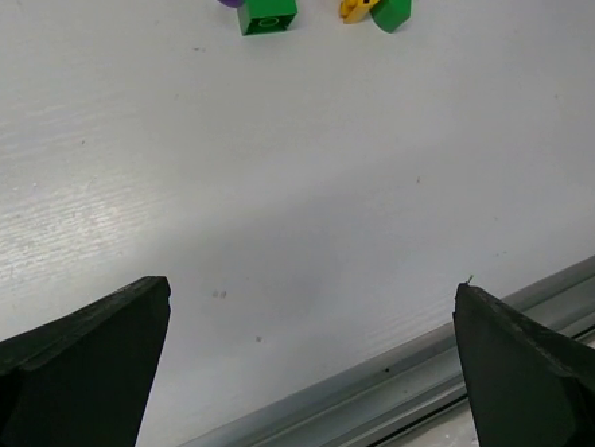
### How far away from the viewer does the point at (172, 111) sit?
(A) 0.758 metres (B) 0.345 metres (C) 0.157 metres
B

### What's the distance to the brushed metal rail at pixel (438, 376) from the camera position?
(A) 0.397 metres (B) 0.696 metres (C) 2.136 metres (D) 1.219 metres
A

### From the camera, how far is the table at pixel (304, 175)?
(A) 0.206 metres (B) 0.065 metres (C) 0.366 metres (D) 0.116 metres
C

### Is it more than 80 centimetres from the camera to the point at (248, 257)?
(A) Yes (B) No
B

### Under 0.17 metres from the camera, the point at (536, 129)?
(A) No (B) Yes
A

